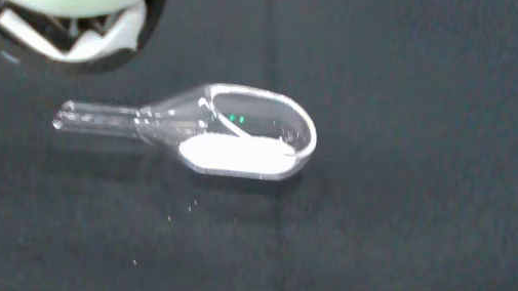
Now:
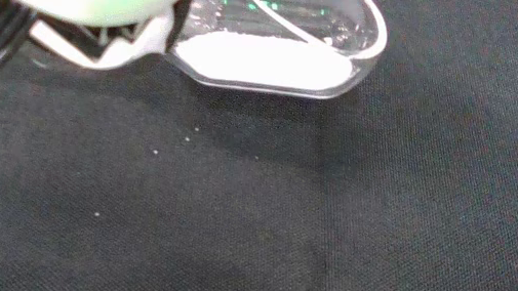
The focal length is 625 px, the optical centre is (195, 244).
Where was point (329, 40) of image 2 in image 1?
[281, 140]
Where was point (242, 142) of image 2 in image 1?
[226, 211]
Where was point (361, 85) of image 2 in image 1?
[303, 169]
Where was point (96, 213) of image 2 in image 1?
[134, 262]
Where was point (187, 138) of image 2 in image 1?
[189, 209]
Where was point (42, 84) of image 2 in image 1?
[90, 176]
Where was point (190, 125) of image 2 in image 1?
[191, 200]
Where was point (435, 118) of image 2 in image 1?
[353, 189]
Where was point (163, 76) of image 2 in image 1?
[170, 168]
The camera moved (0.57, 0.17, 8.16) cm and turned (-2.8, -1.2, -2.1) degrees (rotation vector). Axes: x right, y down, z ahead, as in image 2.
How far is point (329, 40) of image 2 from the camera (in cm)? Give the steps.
Same point in image 1: (281, 140)
Lens distortion: small
With the camera's turn undone = (281, 140) rotated by (2.8, 1.2, 2.1) degrees = (300, 111)
Parallax in y = 111 - 40 = 71 px
Pixels from centre = 111 - 244 = -133 px
Depth = (focal length * move down - pixels from centre * move ahead) / parallax = (625 * 0.17 - (-133) * 8.16) / 71 = (106.25 - (-1085.28)) / 71 = 1191.53 / 71 = 16.8 cm
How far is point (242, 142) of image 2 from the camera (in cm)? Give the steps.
Same point in image 1: (226, 211)
Lens distortion: small
With the camera's turn undone = (226, 211) rotated by (2.8, 1.2, 2.1) degrees = (241, 182)
Parallax in y = 182 - 142 = 40 px
Pixels from centre = 182 - 244 = -62 px
Depth = (focal length * move down - pixels from centre * move ahead) / parallax = (625 * 0.17 - (-62) * 8.16) / 40 = (106.25 - (-505.92)) / 40 = 612.17 / 40 = 15.3 cm
